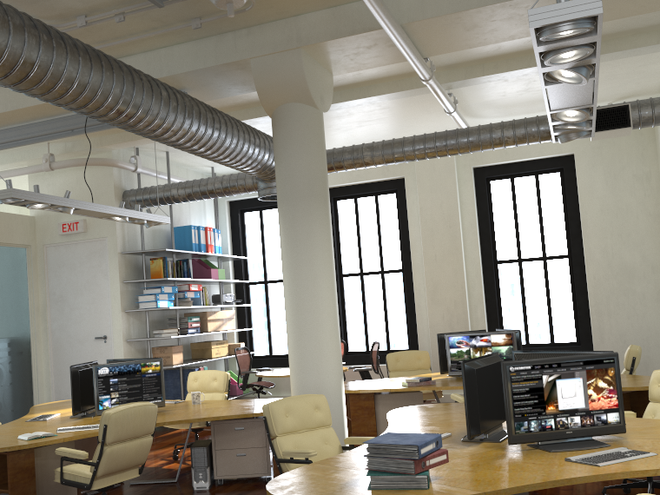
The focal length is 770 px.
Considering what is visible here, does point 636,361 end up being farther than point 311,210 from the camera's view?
Yes

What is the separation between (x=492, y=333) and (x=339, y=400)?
2.83 metres

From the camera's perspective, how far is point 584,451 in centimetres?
483

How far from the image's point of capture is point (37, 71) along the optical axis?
497 centimetres

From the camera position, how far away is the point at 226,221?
15.0 meters

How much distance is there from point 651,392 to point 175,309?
24.4 feet

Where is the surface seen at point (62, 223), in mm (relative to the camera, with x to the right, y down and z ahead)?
(-4194, -381, 11661)

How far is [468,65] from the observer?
944cm

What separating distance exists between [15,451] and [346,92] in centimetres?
599

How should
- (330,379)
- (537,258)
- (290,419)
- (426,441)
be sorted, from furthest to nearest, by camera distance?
(537,258) → (330,379) → (290,419) → (426,441)

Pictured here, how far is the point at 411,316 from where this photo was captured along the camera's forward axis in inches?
551

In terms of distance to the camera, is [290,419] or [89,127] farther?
[89,127]

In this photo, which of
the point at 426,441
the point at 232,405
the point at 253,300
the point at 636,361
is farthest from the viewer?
the point at 253,300

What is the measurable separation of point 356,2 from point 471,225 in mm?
7069

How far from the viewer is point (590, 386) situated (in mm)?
5075

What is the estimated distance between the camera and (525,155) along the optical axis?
1340cm

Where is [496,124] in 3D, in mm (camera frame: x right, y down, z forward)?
(1933, -1450, 9518)

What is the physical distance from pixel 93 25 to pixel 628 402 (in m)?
6.59

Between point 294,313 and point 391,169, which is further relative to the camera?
point 391,169

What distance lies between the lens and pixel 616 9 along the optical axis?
23.8 feet

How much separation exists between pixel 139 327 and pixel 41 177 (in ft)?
9.54

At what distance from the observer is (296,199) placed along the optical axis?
7.47 metres

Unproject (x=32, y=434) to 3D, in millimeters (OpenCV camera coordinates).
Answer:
(-2565, 1622, 6356)
